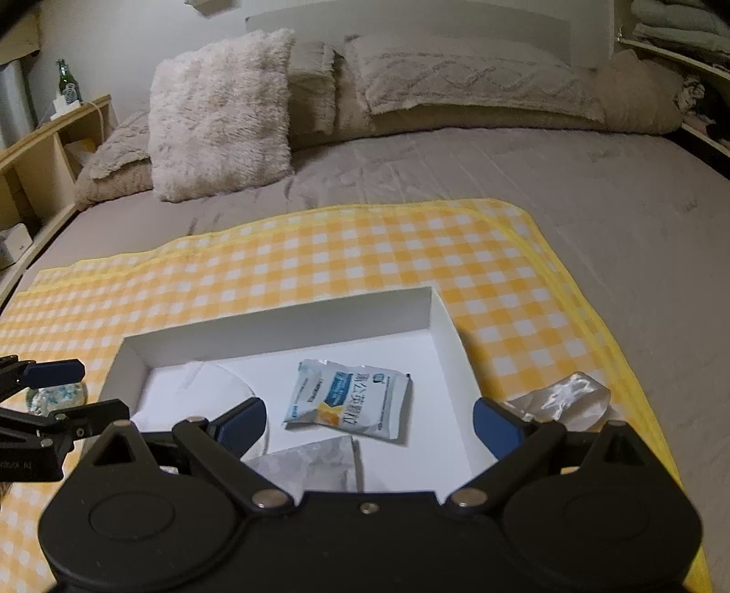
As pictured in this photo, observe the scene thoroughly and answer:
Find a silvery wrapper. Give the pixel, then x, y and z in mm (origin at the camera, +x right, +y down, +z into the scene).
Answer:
(315,465), at (-39, 101, 213)

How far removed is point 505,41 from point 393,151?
2.160 ft

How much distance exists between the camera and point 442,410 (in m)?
0.25

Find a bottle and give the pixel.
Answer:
(69, 86)

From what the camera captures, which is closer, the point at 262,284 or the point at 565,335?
the point at 565,335

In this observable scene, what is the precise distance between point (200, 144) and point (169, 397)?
520mm

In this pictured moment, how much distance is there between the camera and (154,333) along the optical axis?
0.927ft

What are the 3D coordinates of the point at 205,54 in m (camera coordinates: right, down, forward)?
(-0.360, -0.562, 0.496)

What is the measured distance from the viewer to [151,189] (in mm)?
706

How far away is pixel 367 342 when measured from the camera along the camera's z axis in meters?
0.31

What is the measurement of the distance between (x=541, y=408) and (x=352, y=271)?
0.815 ft

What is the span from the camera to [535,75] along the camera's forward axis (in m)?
0.65

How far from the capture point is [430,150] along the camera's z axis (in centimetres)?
64.3

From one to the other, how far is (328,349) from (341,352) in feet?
0.04

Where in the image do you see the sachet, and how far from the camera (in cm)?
[349,399], 25.8 cm

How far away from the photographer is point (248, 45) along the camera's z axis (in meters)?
0.49

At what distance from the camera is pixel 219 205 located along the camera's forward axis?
0.57m

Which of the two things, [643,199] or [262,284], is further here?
[643,199]

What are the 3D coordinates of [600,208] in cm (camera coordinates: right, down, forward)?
(37.4, -17.9, 44.7)

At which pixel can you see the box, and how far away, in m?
(283,324), 0.294 m

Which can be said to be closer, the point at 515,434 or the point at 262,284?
the point at 515,434
